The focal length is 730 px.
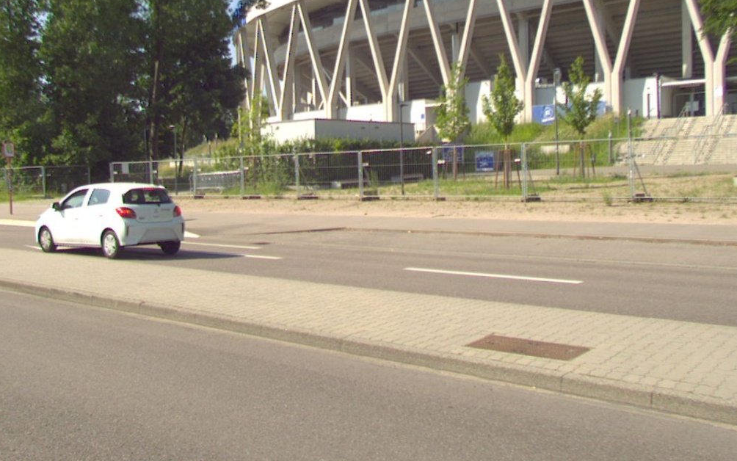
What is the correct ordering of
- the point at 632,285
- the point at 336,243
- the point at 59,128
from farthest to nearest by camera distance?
the point at 59,128
the point at 336,243
the point at 632,285

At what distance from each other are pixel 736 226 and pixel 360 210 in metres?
12.2

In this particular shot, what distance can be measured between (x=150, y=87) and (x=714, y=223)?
177 feet

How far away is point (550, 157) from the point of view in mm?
57317

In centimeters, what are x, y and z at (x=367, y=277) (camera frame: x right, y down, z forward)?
(-4, 70, 1160)

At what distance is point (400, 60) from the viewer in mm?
78855

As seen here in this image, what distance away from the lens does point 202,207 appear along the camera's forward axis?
14377 mm

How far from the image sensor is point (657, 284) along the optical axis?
425 inches

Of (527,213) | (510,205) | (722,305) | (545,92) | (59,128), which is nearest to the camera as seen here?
(722,305)

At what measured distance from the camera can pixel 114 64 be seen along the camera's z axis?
46895 millimetres

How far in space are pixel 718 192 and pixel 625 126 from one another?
37.0 m

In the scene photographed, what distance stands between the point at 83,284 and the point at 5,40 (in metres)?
49.2

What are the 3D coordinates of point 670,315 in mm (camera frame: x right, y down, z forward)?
(3162, 853, 8140)

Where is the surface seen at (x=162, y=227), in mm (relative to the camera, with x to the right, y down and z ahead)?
(-3846, -37, 13396)

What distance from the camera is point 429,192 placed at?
111 ft

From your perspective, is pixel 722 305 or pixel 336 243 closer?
pixel 722 305

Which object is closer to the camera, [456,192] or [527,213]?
[527,213]

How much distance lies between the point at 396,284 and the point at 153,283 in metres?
3.38

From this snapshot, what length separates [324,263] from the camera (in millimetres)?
13875

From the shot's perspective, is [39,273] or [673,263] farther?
[673,263]

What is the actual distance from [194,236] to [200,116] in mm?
46972

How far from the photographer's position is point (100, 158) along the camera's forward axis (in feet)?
159

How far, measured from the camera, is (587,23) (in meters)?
77.9
